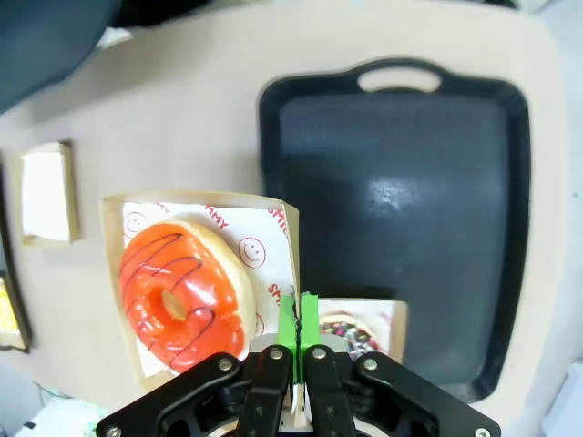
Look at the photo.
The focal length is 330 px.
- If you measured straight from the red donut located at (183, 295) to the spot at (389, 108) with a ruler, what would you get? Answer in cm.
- I get 26.9 centimeters.
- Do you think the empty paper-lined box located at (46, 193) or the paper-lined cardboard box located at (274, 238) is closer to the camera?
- The paper-lined cardboard box is in front.
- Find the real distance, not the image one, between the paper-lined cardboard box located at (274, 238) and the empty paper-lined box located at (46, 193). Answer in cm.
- Best guess: 43.9 centimeters.
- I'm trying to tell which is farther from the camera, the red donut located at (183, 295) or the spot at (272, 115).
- The spot at (272, 115) is deeper.
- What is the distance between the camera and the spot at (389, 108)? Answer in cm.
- Its depth is about 31.4 centimeters.
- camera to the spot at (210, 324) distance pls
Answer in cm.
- Depth: 15.7 centimeters.
